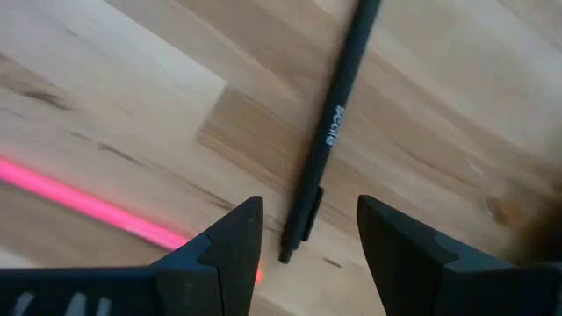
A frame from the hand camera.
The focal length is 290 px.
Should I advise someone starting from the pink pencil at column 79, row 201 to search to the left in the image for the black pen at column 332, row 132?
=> No.
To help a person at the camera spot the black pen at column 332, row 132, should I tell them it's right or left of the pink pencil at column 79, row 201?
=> Right.
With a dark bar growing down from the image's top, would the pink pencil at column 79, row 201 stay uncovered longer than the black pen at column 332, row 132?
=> Yes.
